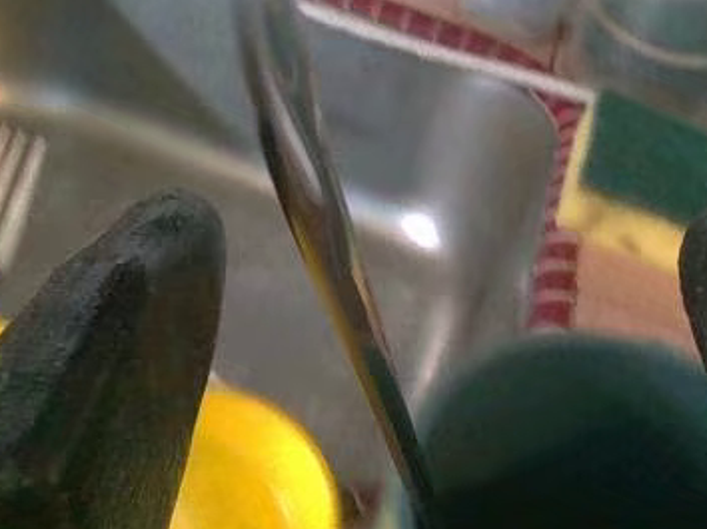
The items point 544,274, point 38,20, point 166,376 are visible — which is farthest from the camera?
point 38,20

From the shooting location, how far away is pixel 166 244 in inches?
3.37

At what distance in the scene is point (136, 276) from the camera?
0.078 meters

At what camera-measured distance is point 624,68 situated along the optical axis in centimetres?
41.3

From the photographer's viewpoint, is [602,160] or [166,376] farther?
[602,160]

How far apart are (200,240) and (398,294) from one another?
429 millimetres

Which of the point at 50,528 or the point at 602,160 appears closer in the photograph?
the point at 50,528

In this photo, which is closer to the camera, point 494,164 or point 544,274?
point 544,274

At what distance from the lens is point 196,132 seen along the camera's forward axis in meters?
0.560

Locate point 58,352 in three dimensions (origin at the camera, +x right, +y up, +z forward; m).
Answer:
(-0.024, -0.007, 0.067)

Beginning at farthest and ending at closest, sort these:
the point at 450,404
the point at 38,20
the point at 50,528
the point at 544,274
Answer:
1. the point at 38,20
2. the point at 544,274
3. the point at 450,404
4. the point at 50,528

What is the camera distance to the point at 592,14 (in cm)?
42.2

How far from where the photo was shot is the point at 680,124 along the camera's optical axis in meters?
0.392

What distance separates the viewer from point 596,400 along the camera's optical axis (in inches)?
6.40

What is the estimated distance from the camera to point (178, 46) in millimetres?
527

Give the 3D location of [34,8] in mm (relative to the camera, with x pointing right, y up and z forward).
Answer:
(-208, 168, 520)

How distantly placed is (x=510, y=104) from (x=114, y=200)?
0.870ft

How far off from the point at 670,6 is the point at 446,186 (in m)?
0.175

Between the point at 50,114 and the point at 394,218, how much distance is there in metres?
0.248

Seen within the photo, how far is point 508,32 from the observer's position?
19.04 inches

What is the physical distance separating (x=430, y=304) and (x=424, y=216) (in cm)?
6.0

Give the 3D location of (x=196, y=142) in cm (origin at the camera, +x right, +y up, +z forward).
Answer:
(-10.9, 8.6, 56.1)

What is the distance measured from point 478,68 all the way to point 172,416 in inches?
15.92
